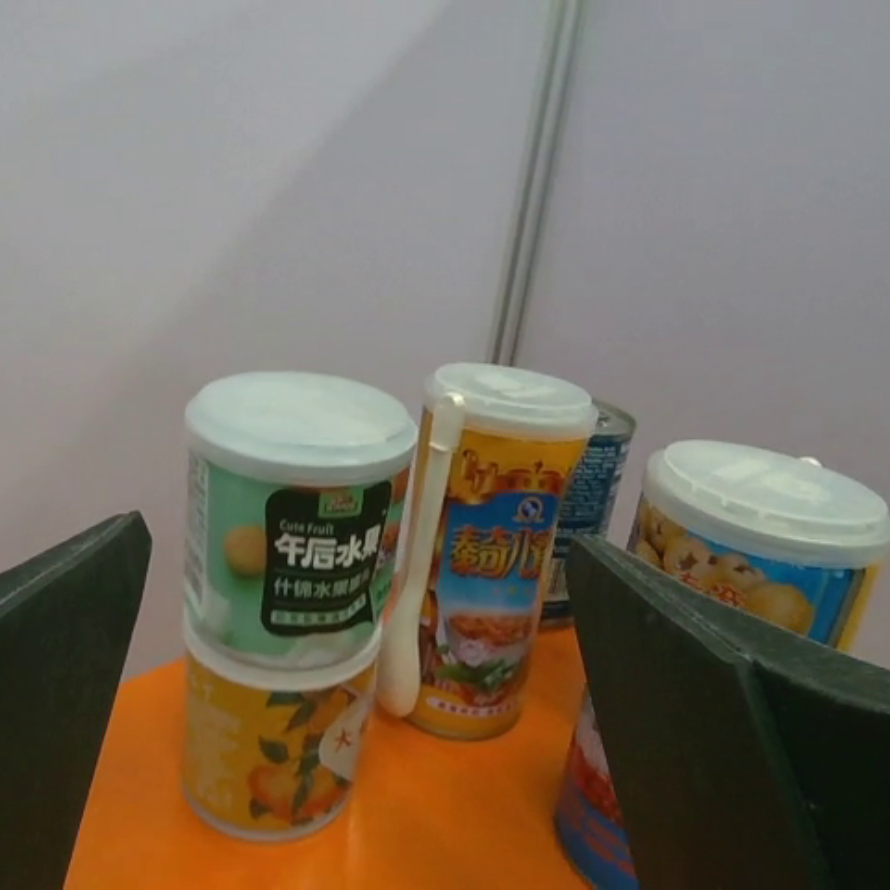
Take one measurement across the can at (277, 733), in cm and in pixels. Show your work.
Actual size ≈ 5.9 cm
Edge pixels: (186, 727), (362, 739)
Apparent size = sqrt((362 - 186)^2 + (739 - 727)^2) = 176 px
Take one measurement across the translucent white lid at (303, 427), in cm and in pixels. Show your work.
Actual size ≈ 6.5 cm
Edge pixels: (185, 416), (414, 439)
Apparent size = sqrt((414 - 185)^2 + (439 - 416)^2) = 230 px
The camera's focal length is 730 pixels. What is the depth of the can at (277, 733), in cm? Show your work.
Distance from the camera = focal length * actual size / apparent size = 730 * 5.9 / 176 = 24.5 cm
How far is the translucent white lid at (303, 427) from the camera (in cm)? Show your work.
Distance from the camera = focal length * actual size / apparent size = 730 * 6.5 / 230 = 20.6 cm
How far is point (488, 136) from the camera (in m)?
0.78
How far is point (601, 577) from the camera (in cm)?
12.7
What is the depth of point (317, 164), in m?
0.63
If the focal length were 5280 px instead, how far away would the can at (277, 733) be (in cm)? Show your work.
Distance from the camera = focal length * actual size / apparent size = 5280 * 5.9 / 176 = 177.0 cm
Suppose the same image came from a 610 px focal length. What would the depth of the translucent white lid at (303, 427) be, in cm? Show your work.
Distance from the camera = focal length * actual size / apparent size = 610 * 6.5 / 230 = 17.2 cm
